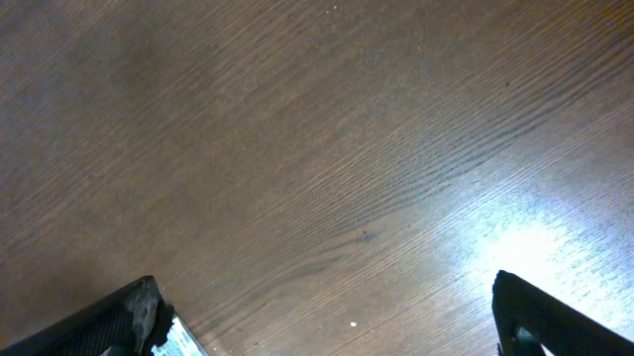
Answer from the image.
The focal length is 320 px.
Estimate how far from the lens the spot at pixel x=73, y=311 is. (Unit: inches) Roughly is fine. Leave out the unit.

12

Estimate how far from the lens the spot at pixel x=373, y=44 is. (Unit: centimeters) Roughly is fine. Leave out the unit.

25

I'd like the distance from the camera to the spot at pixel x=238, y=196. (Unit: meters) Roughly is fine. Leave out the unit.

0.28

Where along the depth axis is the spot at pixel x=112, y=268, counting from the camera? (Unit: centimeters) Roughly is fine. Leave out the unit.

29

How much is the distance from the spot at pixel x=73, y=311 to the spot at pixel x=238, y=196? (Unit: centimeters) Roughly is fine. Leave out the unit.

20

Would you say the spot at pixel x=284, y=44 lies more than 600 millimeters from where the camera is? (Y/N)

N.

